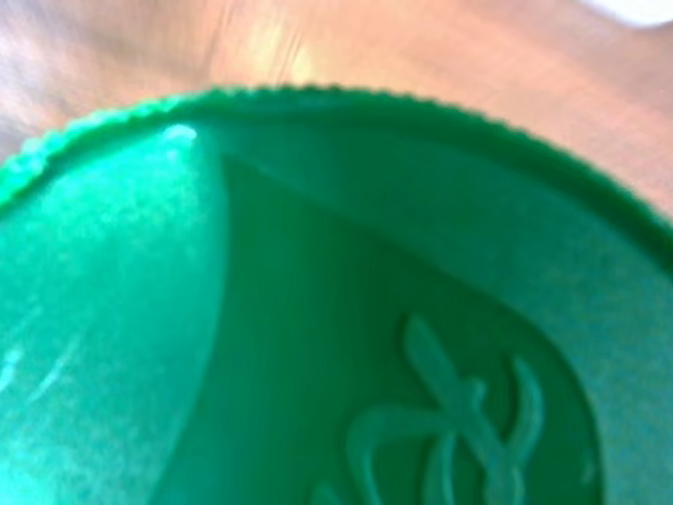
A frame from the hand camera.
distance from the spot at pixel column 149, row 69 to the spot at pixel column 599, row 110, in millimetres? 266 millimetres
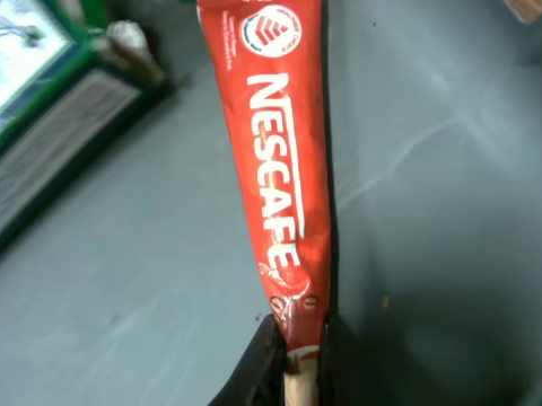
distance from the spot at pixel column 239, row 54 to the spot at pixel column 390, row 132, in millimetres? 41 millimetres
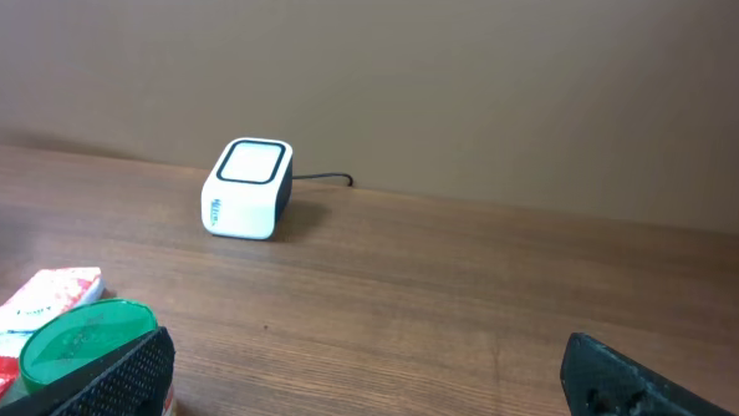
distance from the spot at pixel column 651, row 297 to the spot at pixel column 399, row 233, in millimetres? 287 millimetres
